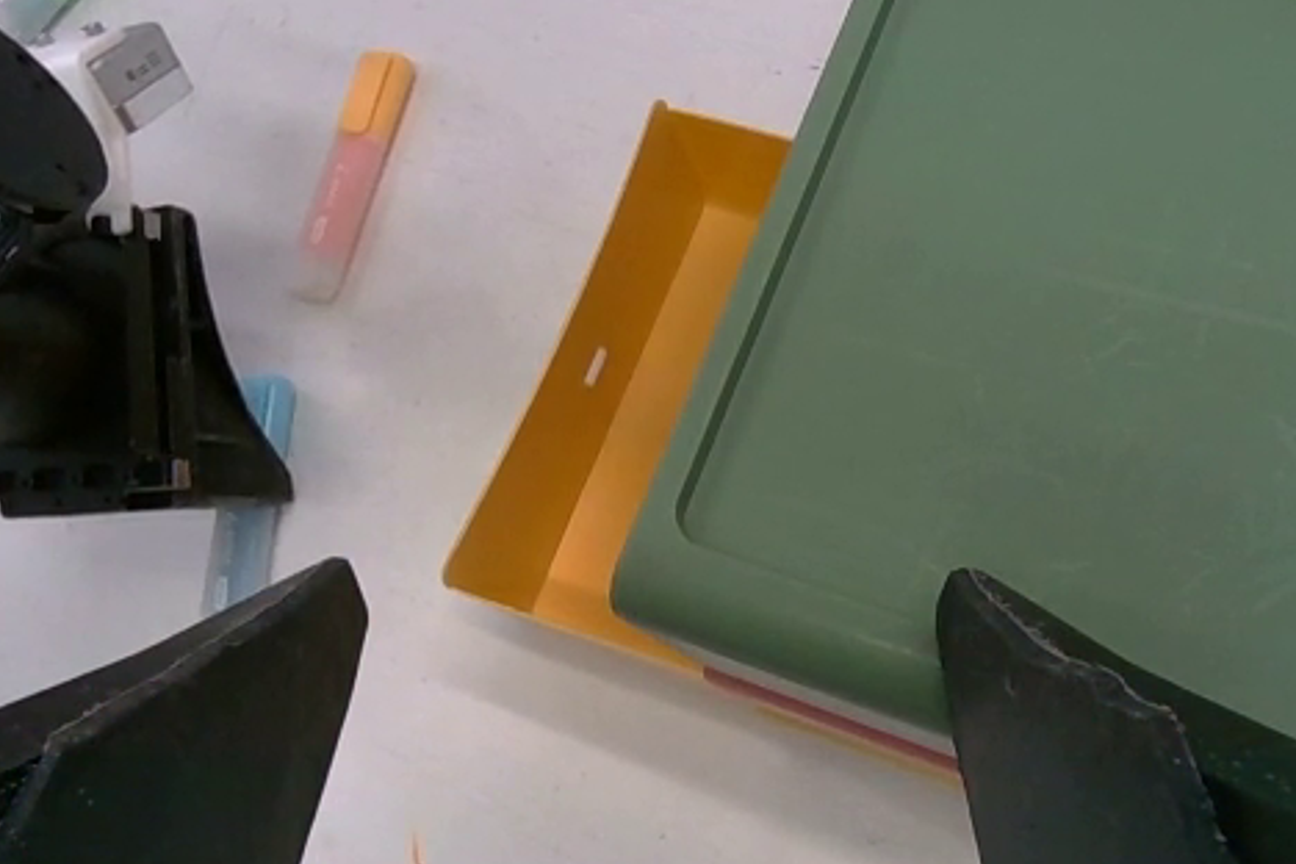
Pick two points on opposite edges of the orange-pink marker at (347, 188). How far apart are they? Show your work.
Actual span ~ 11.5 cm
Opposite edges: (313, 300), (389, 55)
Apparent span = sqrt((389 - 313)**2 + (300 - 55)**2) = 257 px
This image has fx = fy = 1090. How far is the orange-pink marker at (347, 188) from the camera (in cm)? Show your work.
Depth = focal length * actual span / apparent span = 1090 * 11.5 / 257 = 48.8 cm
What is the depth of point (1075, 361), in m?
0.167
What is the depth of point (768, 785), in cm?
36.5
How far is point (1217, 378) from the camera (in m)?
0.162
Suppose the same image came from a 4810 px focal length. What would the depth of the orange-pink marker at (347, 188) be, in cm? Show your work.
Depth = focal length * actual span / apparent span = 4810 * 11.5 / 257 = 215.2 cm
